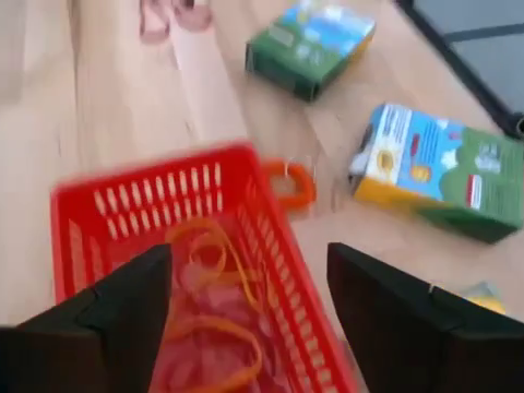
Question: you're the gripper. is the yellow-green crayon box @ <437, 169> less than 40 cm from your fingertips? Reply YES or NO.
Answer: YES

